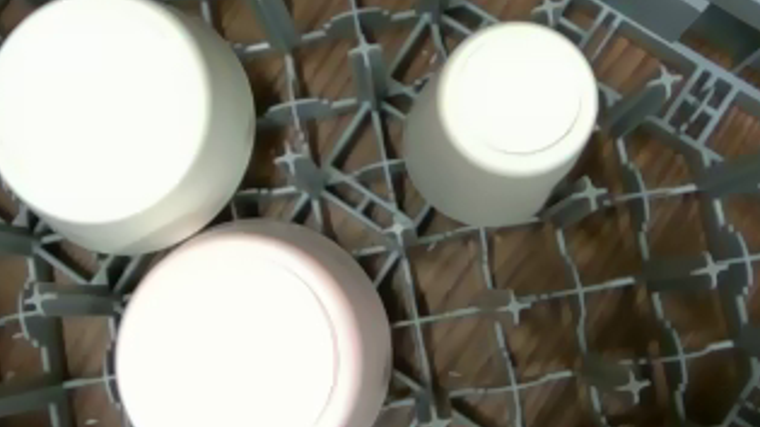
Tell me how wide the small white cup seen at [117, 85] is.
4.5 inches
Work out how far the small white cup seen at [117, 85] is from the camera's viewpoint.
12.6 inches
